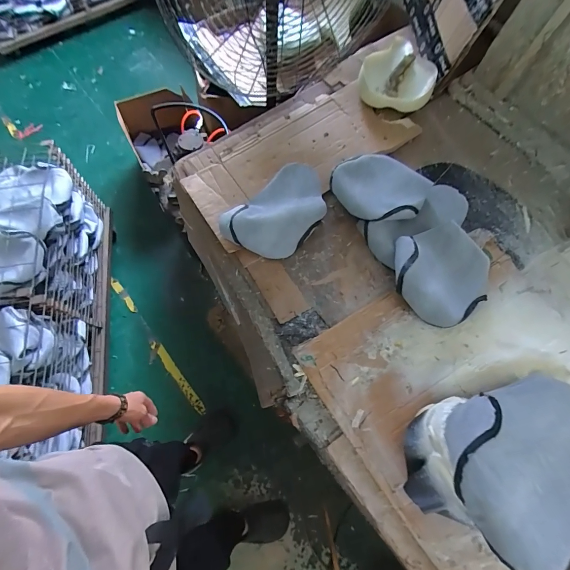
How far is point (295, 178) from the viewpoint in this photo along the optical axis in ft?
2.62

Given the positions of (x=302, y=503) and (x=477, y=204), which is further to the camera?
(x=302, y=503)

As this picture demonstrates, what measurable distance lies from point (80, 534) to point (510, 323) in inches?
32.62

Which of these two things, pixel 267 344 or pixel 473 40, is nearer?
pixel 267 344

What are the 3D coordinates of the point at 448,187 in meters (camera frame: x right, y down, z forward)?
(0.420, -0.251, 0.826)

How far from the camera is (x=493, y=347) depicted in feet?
2.24

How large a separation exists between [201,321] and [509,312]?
45.94 inches

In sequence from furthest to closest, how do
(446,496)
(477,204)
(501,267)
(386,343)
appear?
(477,204) > (501,267) > (386,343) > (446,496)

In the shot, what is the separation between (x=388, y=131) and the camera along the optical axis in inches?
34.24

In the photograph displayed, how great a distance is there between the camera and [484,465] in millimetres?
437

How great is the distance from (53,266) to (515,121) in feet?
4.95

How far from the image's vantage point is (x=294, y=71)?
3.321 ft

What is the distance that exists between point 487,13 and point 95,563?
1.24 m

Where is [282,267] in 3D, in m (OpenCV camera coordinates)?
(-0.006, -0.041, 0.748)

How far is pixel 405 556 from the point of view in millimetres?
570

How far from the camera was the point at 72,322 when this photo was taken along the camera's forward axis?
1.15m

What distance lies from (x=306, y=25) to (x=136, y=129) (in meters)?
1.27

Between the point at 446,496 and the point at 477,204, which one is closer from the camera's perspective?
the point at 446,496

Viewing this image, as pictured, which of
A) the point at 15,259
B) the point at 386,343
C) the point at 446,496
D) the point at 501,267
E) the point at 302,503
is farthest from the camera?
the point at 302,503

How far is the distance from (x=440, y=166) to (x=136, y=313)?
4.500ft

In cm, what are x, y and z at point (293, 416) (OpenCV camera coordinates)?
(1.7, 28.4, 67.0)

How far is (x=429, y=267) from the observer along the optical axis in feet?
2.25

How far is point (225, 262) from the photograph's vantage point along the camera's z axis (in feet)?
2.56
